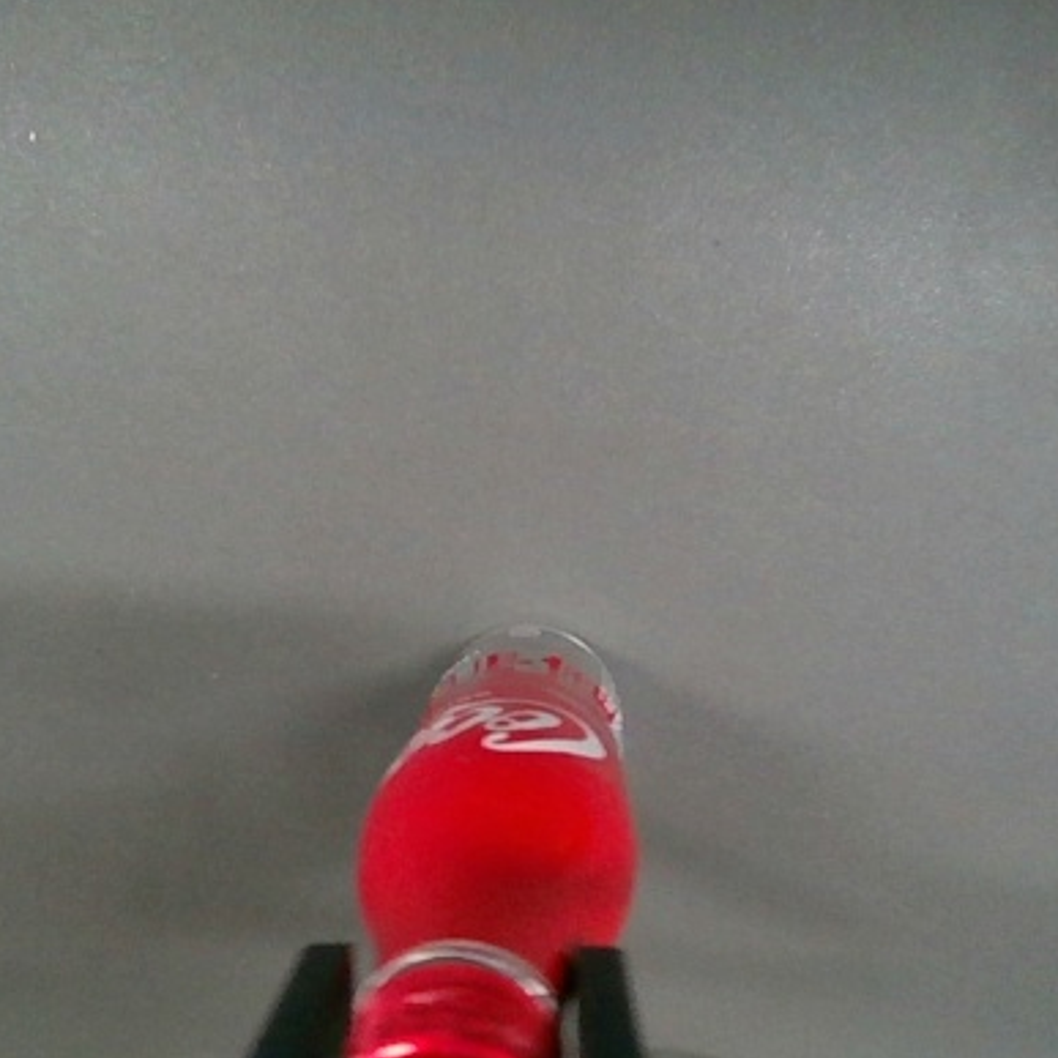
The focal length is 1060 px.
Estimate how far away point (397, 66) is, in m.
0.27
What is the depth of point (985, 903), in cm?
30.5
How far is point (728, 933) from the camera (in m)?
0.31
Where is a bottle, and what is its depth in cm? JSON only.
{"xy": [501, 840], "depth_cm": 16.3}
